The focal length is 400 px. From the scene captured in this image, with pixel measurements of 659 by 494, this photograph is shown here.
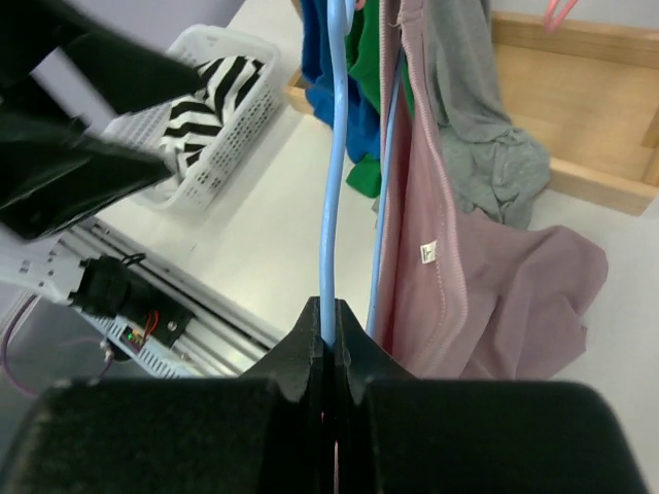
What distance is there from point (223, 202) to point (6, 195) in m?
0.54

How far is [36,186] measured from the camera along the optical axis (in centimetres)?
19.4

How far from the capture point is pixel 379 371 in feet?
0.26

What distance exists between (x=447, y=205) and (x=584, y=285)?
0.35m

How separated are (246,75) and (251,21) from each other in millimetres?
292

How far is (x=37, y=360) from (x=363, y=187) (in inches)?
27.06

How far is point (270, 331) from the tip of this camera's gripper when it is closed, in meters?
0.48

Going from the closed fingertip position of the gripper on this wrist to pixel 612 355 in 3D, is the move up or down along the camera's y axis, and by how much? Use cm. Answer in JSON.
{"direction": "down", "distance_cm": 10.0}

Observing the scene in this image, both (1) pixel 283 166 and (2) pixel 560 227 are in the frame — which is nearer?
(2) pixel 560 227

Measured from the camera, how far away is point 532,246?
0.47 m

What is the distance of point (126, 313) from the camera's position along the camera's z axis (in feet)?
2.12

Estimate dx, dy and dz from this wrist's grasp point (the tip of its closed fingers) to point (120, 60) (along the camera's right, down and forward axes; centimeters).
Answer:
(-13.2, -14.0, 10.2)

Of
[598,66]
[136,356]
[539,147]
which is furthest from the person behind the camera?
[136,356]

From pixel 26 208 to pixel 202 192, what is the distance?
503 millimetres

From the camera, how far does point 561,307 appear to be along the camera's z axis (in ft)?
1.49

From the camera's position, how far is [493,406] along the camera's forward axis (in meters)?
0.03

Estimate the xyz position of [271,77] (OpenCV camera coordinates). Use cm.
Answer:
(-10.6, -29.5, 68.2)

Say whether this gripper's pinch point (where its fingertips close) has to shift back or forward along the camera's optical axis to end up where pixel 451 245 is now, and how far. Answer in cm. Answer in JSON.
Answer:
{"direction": "forward", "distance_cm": 5.4}

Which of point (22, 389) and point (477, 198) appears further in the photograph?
point (22, 389)

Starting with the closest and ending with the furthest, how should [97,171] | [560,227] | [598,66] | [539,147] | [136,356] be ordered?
[97,171]
[560,227]
[539,147]
[598,66]
[136,356]

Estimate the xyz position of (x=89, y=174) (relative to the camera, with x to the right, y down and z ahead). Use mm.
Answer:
(-119, -38, 195)

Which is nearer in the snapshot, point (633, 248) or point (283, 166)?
point (633, 248)

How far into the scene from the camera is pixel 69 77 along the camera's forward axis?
2.448 feet

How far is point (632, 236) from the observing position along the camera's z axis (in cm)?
49.4

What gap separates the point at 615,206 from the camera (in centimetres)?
50.5

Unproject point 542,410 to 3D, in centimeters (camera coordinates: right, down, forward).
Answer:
(1.7, 1.3, 3.2)

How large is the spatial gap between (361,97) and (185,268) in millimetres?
420
